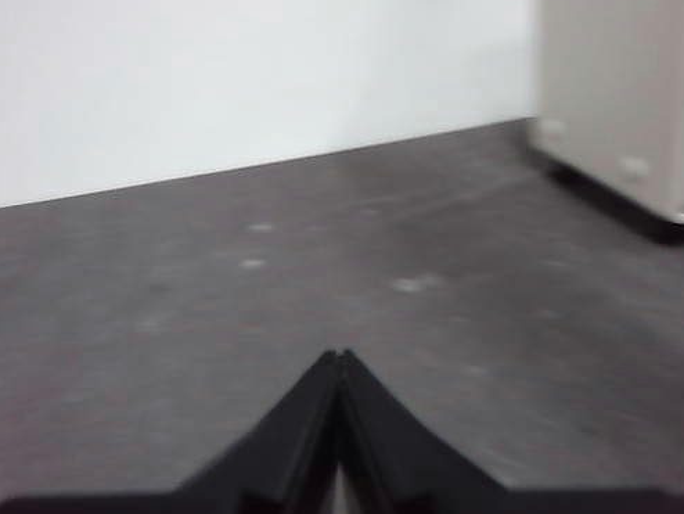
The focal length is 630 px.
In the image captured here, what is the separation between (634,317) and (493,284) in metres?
0.093

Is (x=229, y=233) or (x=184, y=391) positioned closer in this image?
(x=184, y=391)

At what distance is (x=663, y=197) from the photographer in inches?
17.60

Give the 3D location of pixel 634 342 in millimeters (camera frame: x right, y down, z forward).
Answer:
(171, 50, 372)

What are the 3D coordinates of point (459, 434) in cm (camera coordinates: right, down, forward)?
(5.9, 9.0, 32.1)

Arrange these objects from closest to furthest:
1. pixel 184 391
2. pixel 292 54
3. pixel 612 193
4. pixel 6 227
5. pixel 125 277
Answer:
1. pixel 184 391
2. pixel 125 277
3. pixel 612 193
4. pixel 6 227
5. pixel 292 54

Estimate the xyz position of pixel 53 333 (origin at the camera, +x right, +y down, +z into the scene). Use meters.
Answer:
(-0.206, 0.054, 0.451)

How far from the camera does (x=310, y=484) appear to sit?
0.091 m

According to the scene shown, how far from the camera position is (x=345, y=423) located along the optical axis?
107 millimetres

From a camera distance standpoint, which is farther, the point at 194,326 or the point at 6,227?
the point at 6,227

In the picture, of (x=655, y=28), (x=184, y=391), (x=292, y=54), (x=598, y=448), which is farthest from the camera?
(x=292, y=54)

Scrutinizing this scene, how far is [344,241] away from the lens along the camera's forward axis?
0.533m

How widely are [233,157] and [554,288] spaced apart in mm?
429

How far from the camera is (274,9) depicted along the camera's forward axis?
2.210 feet

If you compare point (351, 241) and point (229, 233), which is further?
point (229, 233)

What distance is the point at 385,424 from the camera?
9.7 cm

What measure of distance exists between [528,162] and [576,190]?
86mm

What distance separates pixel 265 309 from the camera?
44.9cm

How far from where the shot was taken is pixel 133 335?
0.436 m

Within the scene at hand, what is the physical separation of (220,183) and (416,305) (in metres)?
0.346

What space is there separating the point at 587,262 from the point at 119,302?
0.350 meters

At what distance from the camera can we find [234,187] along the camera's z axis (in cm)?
68.2

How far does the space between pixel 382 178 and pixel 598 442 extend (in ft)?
1.318
